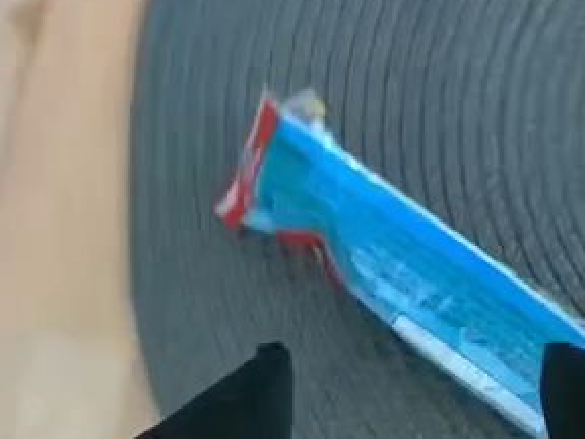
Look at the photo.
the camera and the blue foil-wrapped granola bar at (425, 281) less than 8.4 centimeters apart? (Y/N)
N
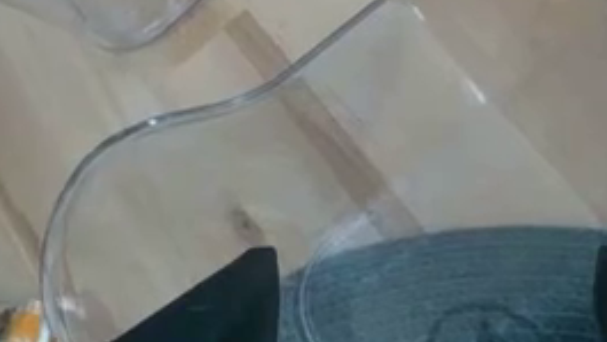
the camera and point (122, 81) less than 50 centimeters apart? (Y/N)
Y
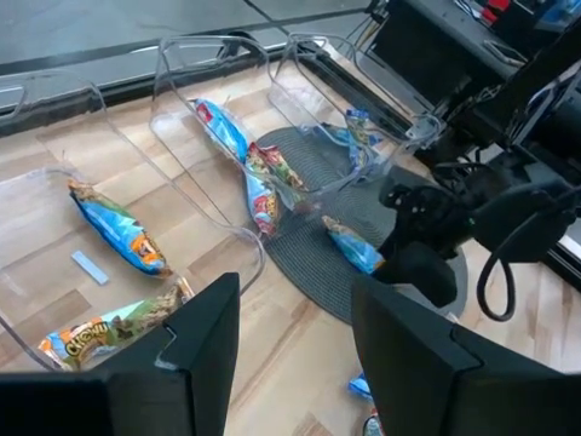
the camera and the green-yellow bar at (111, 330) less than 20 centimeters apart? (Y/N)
N
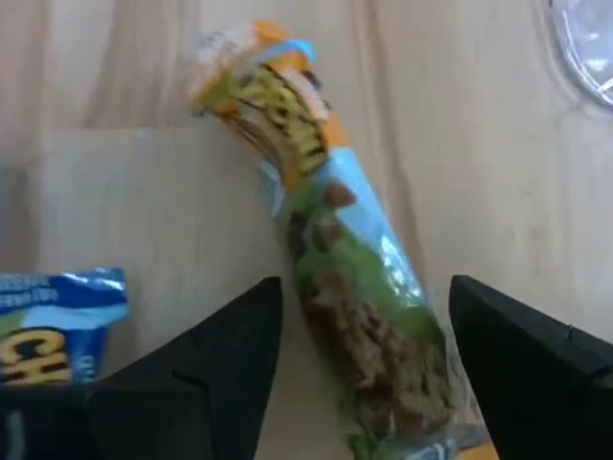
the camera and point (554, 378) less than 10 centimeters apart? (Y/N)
Y
